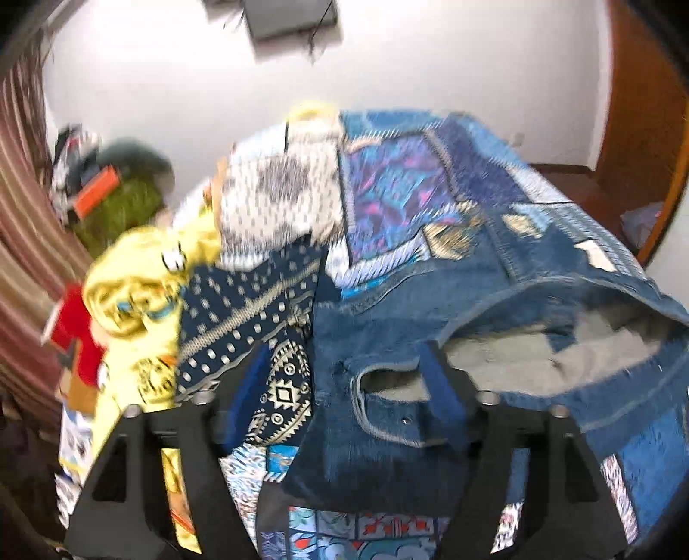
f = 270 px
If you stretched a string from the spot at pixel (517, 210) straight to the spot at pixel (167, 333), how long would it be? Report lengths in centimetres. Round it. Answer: approximately 60 cm
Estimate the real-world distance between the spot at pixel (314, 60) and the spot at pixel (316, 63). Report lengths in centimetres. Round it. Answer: approximately 2 cm
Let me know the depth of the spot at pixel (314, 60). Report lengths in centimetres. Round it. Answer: approximately 90 cm
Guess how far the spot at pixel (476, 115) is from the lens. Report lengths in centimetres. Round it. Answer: approximately 113 cm
